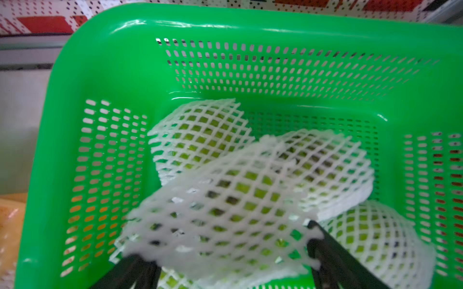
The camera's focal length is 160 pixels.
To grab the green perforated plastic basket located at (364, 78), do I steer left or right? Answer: right
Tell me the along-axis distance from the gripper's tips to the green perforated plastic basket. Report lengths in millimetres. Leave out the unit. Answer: 116
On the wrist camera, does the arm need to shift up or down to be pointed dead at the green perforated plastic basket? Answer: up
